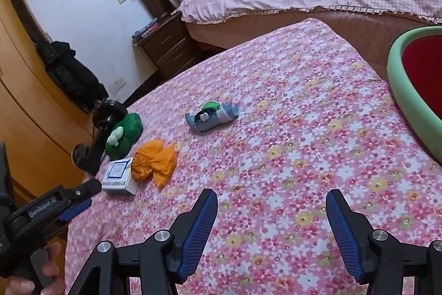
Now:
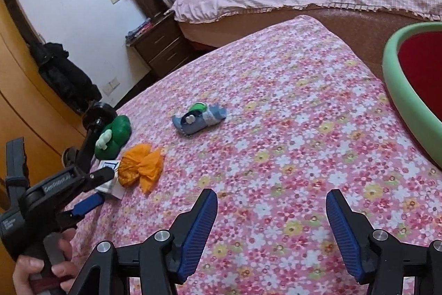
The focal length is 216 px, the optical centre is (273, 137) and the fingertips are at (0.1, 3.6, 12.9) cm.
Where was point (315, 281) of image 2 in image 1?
[324, 267]
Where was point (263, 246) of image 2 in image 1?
[275, 235]
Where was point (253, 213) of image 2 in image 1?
[265, 204]
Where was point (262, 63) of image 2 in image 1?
[272, 64]
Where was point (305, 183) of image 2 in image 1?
[315, 177]
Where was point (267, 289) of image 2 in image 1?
[279, 277]
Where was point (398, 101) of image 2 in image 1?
[402, 102]
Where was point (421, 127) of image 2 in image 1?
[423, 126]
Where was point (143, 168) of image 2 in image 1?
[157, 163]
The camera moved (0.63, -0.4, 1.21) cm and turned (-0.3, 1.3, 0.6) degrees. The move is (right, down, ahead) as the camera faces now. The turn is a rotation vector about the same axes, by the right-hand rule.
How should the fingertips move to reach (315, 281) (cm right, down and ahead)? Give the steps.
Match in image 1: (324, 267)
Lens distortion: too large to triangulate
Depth by eye ≈ 11.3 cm
Right of the camera ≈ 2.6 cm
Down from the camera ≈ 9.2 cm
Offset = (right, down, depth) - fingertips = (2.6, 9.2, 11.3) - (0.1, 3.6, 12.9) = (2.5, 5.6, -1.6) cm
Would the fingertips close on that exact spot? no
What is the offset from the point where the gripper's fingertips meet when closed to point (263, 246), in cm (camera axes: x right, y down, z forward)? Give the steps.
Match in image 1: (275, 235)
Lens distortion: too large to triangulate
Depth by eye ≈ 14.0 cm
Right of the camera ≈ -0.8 cm
Down from the camera ≈ 7.8 cm
Offset = (right, down, depth) - fingertips = (-0.8, 7.8, 14.0) - (0.1, 3.6, 12.9) = (-0.9, 4.2, 1.1) cm
Would the fingertips close on that exact spot? no
